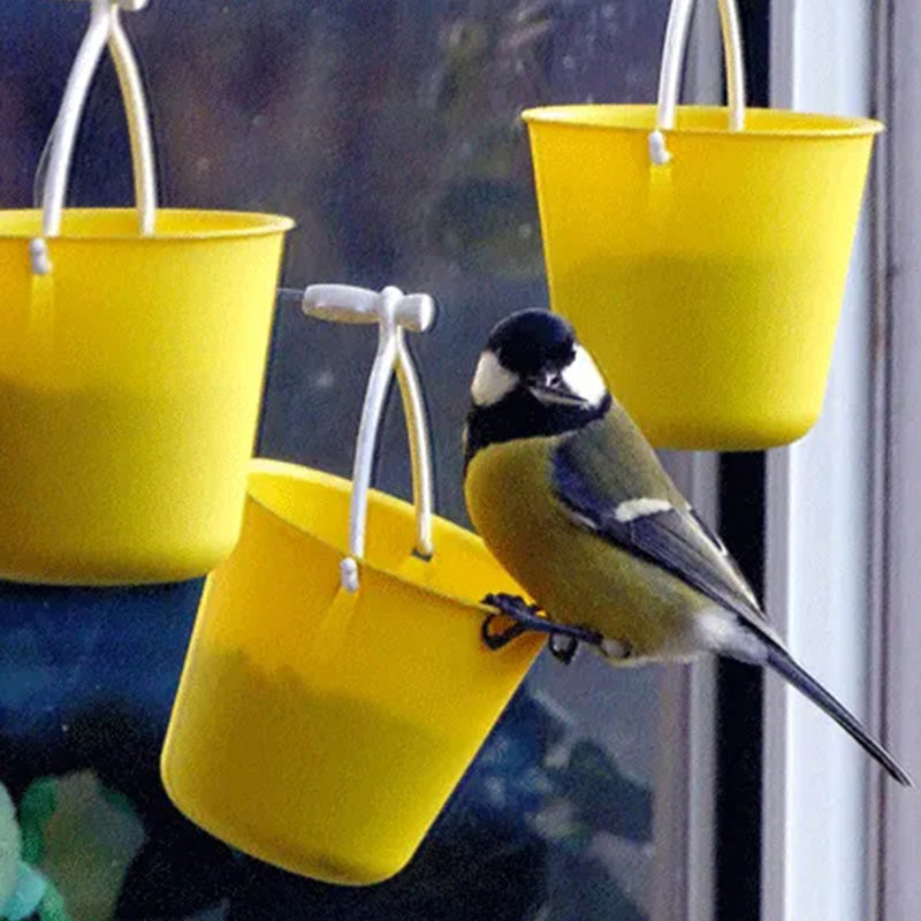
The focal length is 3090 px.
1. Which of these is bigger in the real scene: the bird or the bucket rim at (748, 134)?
bird
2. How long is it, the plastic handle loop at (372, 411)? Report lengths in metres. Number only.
0.062
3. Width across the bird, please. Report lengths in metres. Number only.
0.046
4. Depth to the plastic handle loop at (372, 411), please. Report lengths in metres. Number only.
0.635
